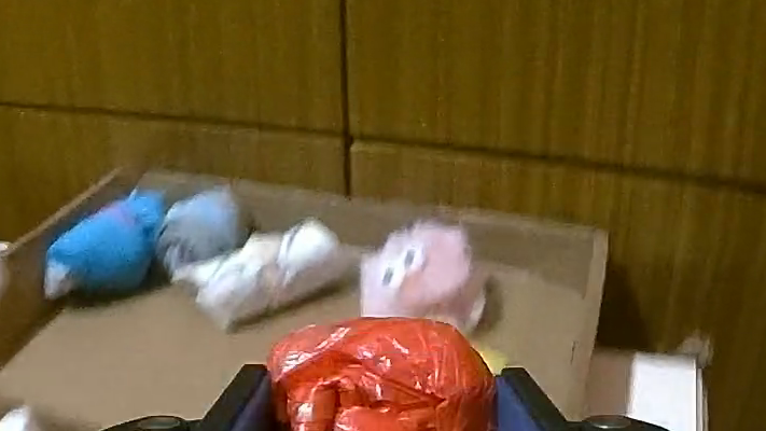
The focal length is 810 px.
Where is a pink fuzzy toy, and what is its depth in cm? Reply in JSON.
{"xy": [425, 272], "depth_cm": 38.4}
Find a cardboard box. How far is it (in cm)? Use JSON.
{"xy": [143, 355], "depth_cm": 39.8}
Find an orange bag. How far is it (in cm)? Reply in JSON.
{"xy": [383, 407], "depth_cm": 11.9}
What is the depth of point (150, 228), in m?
0.449
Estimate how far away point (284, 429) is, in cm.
11.6
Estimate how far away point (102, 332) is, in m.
0.412
